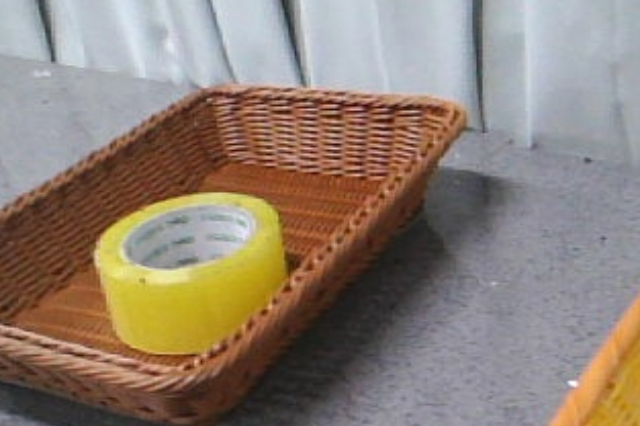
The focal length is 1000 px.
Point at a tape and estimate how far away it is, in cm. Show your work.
Position in the image: (164, 252)
Edge pixels: (104, 293), (282, 253)
Span in the image = √((282 - 104)² + (293 - 253)²) = 182 px
Real span ≈ 10.4 cm
Depth = focal length × real span / span in the image = 1000 × 10.4 / 182 = 57.1 cm
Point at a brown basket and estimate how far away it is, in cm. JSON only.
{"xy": [342, 160], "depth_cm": 75.6}
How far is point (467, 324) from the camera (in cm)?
59.5
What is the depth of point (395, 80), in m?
0.85
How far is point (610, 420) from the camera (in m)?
0.43
